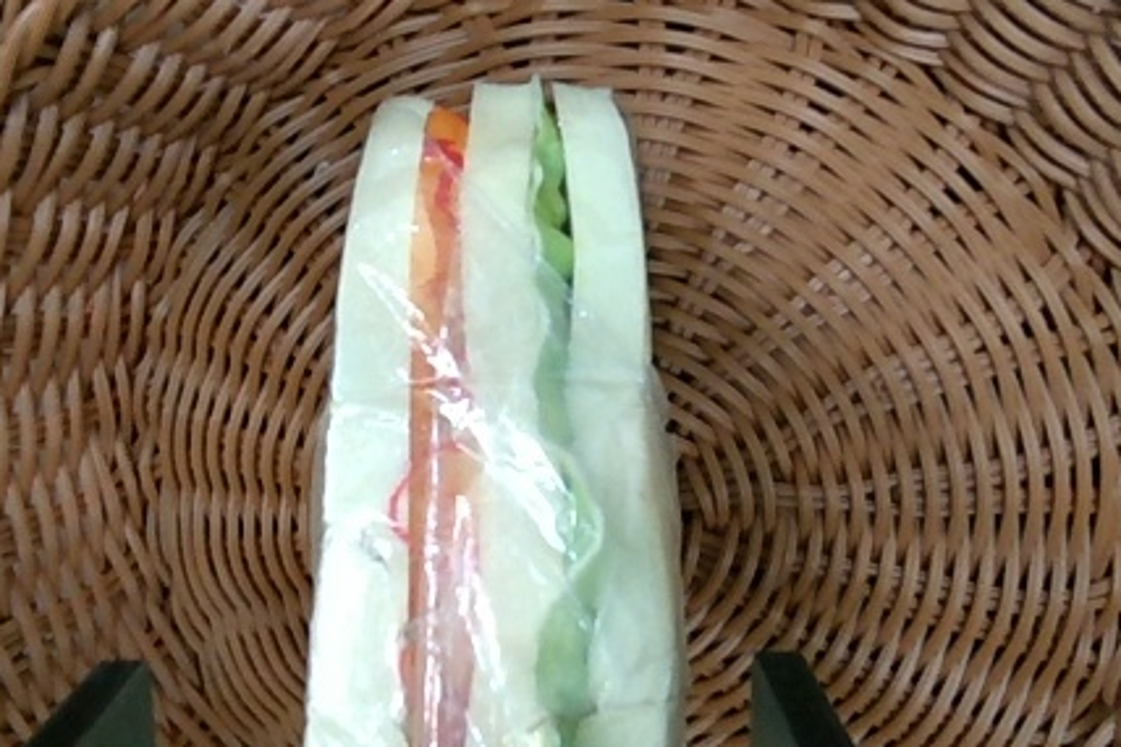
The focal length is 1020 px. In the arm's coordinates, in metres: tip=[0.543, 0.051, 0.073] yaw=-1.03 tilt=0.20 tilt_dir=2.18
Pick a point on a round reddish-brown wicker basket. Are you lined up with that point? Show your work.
Round reddish-brown wicker basket: at (933, 179)
Going straight down, the gripper lands at: (446, 623)
Gap right in the picture ~ 0.082 m
Gap up in the picture ~ 0.067 m
Picture right, in the arm's axes = (cos(yaw), sin(yaw)) = (cos(-1.03), sin(-1.03)) = (0.515, -0.857)
Picture up, in the arm's axes = (-sin(yaw), cos(yaw)) = (0.857, 0.515)
Move = gap right * picture right + gap up * picture up = 0.082 * (0.515, -0.857) + 0.067 * (0.857, 0.515) = (0.100, -0.036) m
Goal = tip + move = (0.543, 0.051) + (0.100, -0.036) = (0.643, 0.015) m
Distance to move = sqrt(0.100**2 + (-0.036)**2) = 0.106 m
Lined up (within 0.02 m)? 0.106 >= 0.02, so no
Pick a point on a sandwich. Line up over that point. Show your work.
Sandwich: at (488, 546)
Going straight down, the gripper lands at: (446, 623)
Gap right in the picture ~ 0.012 m
Gap up in the picture ~ 0.023 m
Picture right, in the arm's axes = (cos(yaw), sin(yaw)) = (cos(-1.03), sin(-1.03)) = (0.515, -0.857)
Picture up, in the arm's axes = (-sin(yaw), cos(yaw)) = (0.857, 0.515)
Move = gap right * picture right + gap up * picture up = 0.012 * (0.515, -0.857) + 0.023 * (0.857, 0.515) = (0.026, 0.002) m
Goal = tip + move = (0.543, 0.051) + (0.026, 0.002) = (0.569, 0.053) m
Distance to move = sqrt(0.026**2 + 0.002**2) = 0.026 m
Lined up to begin with (within 0.02 m)? 0.026 >= 0.02, so no
